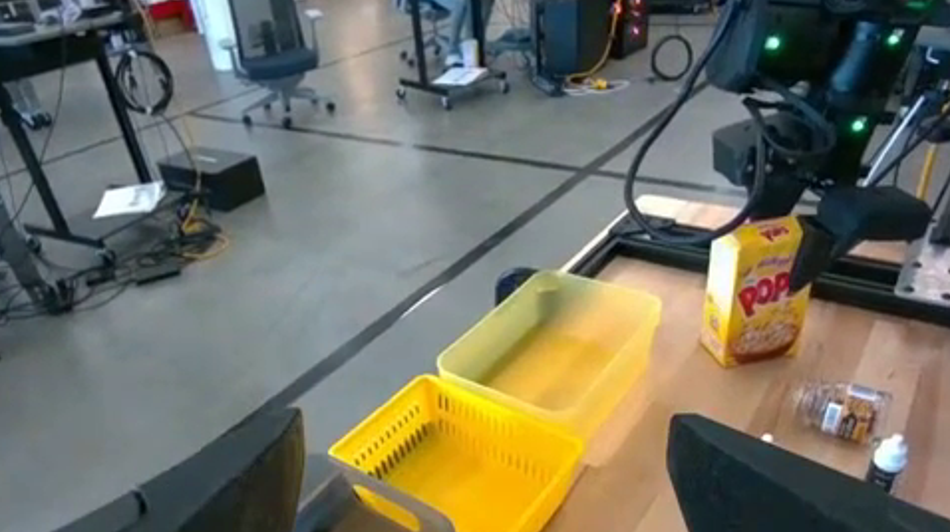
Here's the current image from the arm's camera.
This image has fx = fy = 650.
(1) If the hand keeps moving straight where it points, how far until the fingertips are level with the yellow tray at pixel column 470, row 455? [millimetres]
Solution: Around 357 mm to go.
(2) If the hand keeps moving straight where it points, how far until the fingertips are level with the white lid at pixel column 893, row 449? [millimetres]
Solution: Around 280 mm to go.
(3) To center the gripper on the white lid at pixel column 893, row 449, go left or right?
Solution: I'm going with right.
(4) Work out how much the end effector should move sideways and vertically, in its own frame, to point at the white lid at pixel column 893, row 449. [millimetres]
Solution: Shift 302 mm right and 170 mm down.
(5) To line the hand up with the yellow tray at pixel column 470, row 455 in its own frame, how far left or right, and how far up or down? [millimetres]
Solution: You'd move 22 mm right and 221 mm down.
